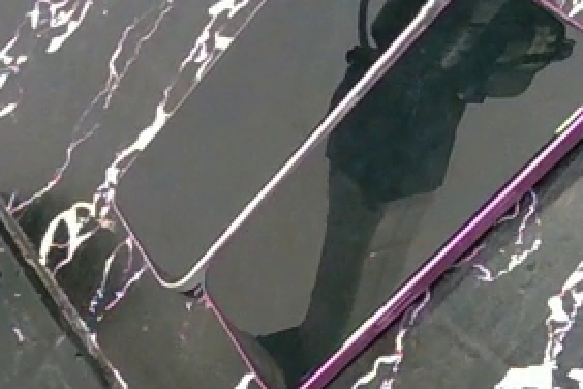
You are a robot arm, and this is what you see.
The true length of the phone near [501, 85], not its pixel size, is 15 centimeters.
